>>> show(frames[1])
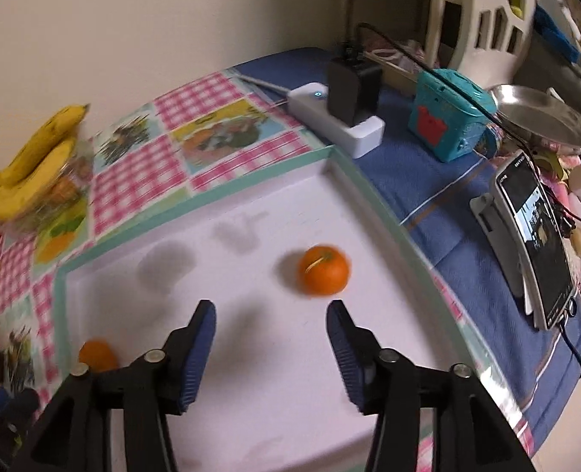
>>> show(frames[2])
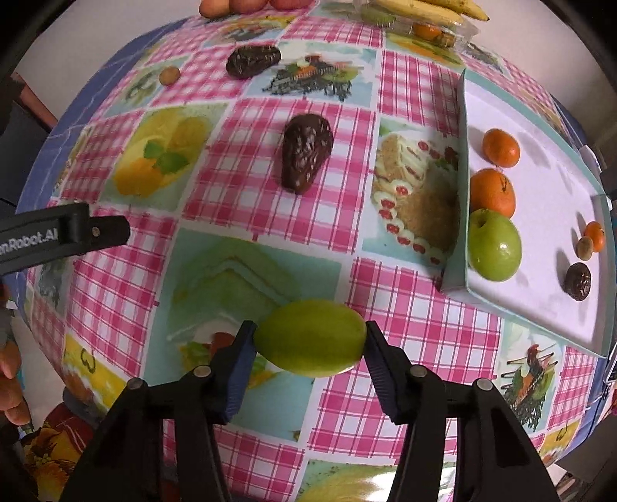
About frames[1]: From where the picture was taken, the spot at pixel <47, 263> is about 0.209 m away.
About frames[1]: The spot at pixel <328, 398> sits 0.151 m from the camera.
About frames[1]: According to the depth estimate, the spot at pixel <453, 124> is 0.211 m from the camera.
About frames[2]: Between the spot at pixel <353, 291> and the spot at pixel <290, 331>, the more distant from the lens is the spot at pixel <353, 291>.
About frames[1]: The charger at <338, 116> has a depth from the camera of 0.244 m.
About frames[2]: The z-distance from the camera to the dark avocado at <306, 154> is 0.128 m.
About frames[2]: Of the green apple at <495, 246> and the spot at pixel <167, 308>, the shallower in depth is the green apple at <495, 246>.
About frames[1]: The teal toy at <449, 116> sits 0.209 m from the camera.
